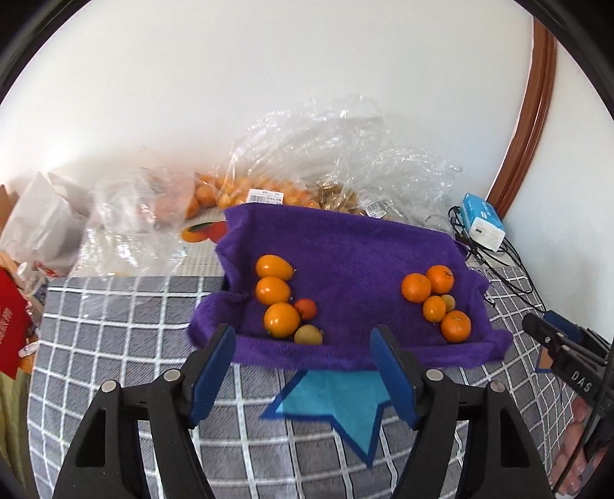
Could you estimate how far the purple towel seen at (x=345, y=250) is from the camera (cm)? approximately 32.6 centimeters
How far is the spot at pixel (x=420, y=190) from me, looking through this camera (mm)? approximately 398 millimeters
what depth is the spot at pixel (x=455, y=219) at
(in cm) approximately 44.0 centimeters
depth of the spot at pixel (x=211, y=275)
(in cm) approximately 26.9 centimeters
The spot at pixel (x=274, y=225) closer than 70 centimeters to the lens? yes
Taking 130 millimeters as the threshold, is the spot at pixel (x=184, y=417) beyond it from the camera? no
